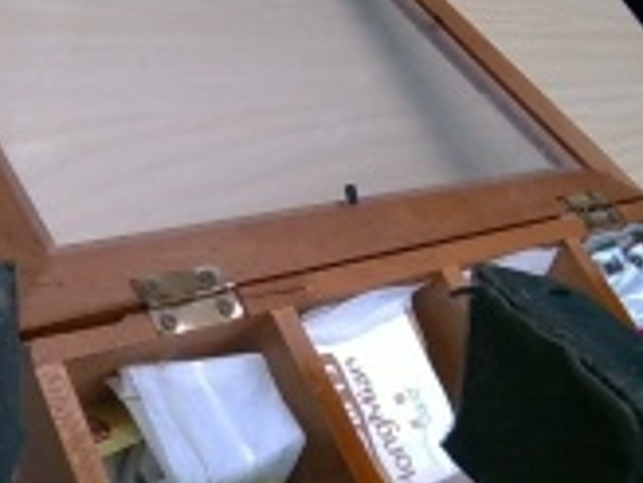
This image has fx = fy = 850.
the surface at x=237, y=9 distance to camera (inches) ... 13.5
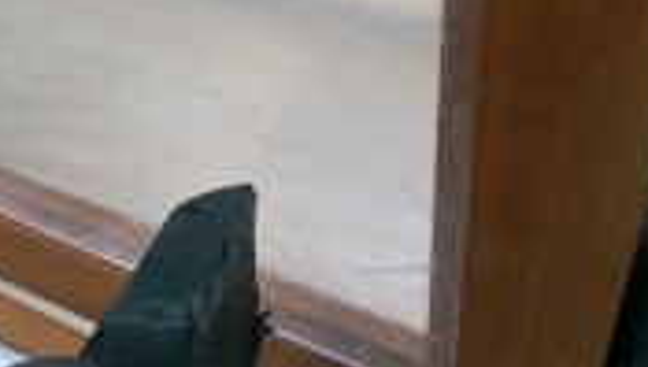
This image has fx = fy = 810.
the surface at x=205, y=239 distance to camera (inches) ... 3.4
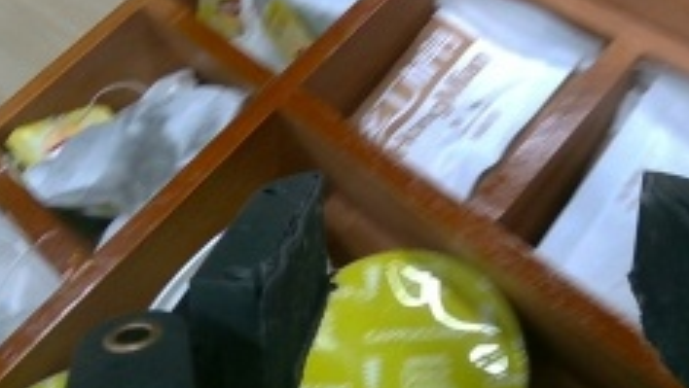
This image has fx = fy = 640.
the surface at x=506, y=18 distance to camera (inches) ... 6.5
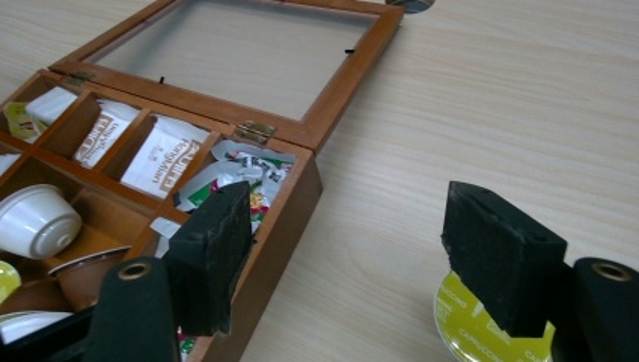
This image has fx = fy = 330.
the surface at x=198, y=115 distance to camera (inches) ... 8.9
